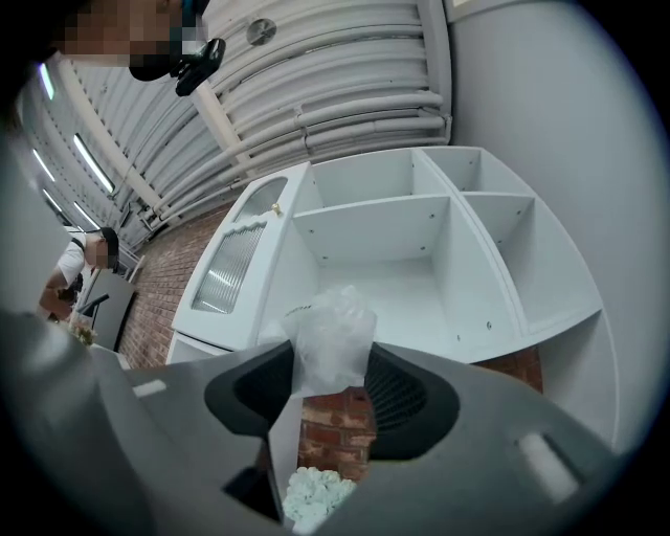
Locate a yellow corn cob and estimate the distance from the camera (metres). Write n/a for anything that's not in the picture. n/a
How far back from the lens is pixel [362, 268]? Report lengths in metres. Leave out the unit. 0.525
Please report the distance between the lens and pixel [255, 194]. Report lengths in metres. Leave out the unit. 0.539
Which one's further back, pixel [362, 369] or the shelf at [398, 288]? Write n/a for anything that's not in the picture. shelf at [398, 288]
